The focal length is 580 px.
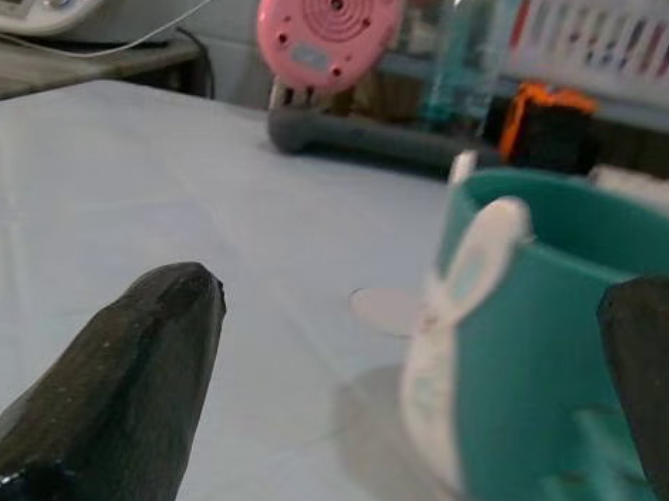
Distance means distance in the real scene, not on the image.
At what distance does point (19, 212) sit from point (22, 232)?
0.025 metres

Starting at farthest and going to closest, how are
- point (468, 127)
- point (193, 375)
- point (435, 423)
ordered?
point (468, 127) > point (435, 423) > point (193, 375)

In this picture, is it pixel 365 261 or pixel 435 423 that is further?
pixel 365 261

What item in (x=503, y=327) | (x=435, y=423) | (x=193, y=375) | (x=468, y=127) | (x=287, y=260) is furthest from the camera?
(x=468, y=127)

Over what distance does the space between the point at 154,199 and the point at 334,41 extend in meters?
0.277

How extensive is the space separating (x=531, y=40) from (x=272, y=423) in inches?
19.47

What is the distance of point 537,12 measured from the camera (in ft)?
1.792

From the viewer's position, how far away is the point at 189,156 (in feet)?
1.466

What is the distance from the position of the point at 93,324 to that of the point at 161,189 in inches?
12.41

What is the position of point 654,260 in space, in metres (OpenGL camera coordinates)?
(0.108, -0.003, -0.192)

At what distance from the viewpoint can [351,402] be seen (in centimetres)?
21.7

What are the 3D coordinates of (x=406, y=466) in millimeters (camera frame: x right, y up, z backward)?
(24, -73, -193)

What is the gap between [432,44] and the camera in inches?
23.69

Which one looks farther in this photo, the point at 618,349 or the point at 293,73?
the point at 293,73

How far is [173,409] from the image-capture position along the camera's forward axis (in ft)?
0.257

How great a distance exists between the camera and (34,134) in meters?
0.436

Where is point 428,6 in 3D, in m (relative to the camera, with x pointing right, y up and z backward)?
(0.096, 0.252, -0.592)

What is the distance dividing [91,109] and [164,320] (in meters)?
0.507

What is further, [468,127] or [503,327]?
[468,127]

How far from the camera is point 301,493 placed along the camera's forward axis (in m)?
0.175

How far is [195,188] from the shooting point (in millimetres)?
389

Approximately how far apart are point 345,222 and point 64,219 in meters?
0.166

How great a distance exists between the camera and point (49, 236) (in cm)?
29.4
